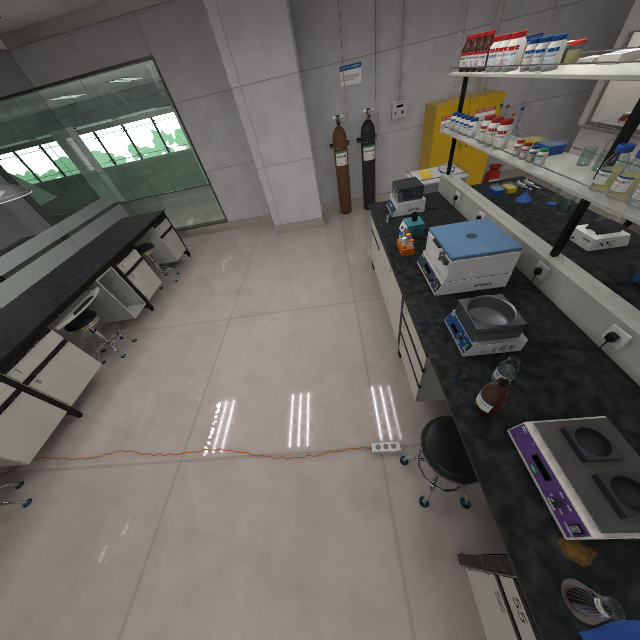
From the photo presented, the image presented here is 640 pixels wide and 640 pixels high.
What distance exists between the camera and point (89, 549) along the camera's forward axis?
163.1cm

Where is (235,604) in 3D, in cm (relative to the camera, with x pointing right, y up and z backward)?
(-47.2, -159.0, -133.9)

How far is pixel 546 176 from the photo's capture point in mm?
1186

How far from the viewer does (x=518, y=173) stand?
14.271 feet

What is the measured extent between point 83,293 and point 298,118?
3.490 meters

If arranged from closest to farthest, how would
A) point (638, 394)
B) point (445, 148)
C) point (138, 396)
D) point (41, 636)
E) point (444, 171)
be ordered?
point (638, 394) < point (41, 636) < point (138, 396) < point (444, 171) < point (445, 148)

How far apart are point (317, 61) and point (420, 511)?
5.160m

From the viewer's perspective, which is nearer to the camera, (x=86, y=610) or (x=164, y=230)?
(x=86, y=610)

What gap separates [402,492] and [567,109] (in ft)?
19.426

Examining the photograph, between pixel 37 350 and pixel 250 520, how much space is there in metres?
2.350

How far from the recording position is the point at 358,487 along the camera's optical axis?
1.611m

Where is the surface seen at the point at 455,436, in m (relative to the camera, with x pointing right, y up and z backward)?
(0.693, -0.596, -1.226)

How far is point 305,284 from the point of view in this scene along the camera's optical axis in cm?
327.5

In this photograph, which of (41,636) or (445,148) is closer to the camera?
(41,636)

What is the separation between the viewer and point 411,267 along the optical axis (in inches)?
69.78

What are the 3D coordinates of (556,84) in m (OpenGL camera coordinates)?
(3.481, 3.466, -3.527)

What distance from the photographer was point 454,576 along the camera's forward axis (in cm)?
127.3

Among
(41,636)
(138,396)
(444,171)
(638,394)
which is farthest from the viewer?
(444,171)

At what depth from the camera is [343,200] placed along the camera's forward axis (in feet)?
14.424

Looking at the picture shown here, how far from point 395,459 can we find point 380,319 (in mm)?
1355

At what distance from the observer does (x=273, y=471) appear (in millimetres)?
1765

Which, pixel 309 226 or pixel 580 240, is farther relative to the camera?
pixel 309 226

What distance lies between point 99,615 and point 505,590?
2166 millimetres
